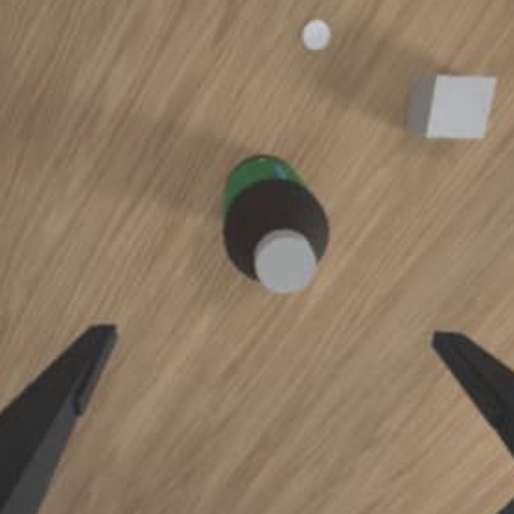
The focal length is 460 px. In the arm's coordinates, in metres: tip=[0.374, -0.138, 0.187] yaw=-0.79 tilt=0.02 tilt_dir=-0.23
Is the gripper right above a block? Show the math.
Block: pixel (450, 105)
Where the gripper would land: (240, 158)
Offset right in the image ≈ 0.141 m
Offset up in the image ≈ 0.043 m
Image right, in the arm's axes = (cos(yaw), sin(yaw)) = (cos(-0.79), sin(-0.79)) = (0.704, -0.710)
Image up, in the arm's axes = (-sin(yaw), cos(yaw)) = (0.710, 0.704)
Move = offset right · image right + offset up · image up = 0.141 · (0.704, -0.710) + 0.043 · (0.710, 0.704) = (0.130, -0.070) m
New position = tip + move = (0.374, -0.138) + (0.130, -0.070) = (0.504, -0.208) m
Length of the move = √(0.130² + (-0.070)²) = 0.148 m
Lined up (within 0.02 m)? 0.148 ≥ 0.02, so no
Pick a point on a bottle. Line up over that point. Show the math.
Bottle: pixel (275, 218)
Where the gripper would land: (240, 158)
Offset right in the image ≈ 0.014 m
Offset up in the image ≈ -0.011 m
Image right, in the arm's axes = (cos(yaw), sin(yaw)) = (cos(-0.79), sin(-0.79)) = (0.704, -0.710)
Image up, in the arm's axes = (-sin(yaw), cos(yaw)) = (0.710, 0.704)
Move = offset right · image right + offset up · image up = 0.014 · (0.704, -0.710) + (-0.011) · (0.710, 0.704) = (0.002, -0.018) m
New position = tip + move = (0.374, -0.138) + (0.002, -0.018) = (0.376, -0.156) m
Length of the move = √(0.002² + (-0.018)²) = 0.018 m
Lined up before moving (within 0.02 m)? 0.018 < 0.02, so yes
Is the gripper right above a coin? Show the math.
Coin: pixel (315, 35)
Where the gripper would land: (240, 158)
Offset right in the image ≈ 0.053 m
Offset up in the image ≈ 0.090 m
Image right, in the arm's axes = (cos(yaw), sin(yaw)) = (cos(-0.79), sin(-0.79)) = (0.704, -0.710)
Image up, in the arm's axes = (-sin(yaw), cos(yaw)) = (0.710, 0.704)
Move = offset right · image right + offset up · image up = 0.053 · (0.704, -0.710) + 0.090 · (0.710, 0.704) = (0.101, 0.026) m
New position = tip + move = (0.374, -0.138) + (0.101, 0.026) = (0.475, -0.112) m
Length of the move = √(0.101² + 0.026²) = 0.104 m
Lined up (within 0.02 m)? 0.104 ≥ 0.02, so no
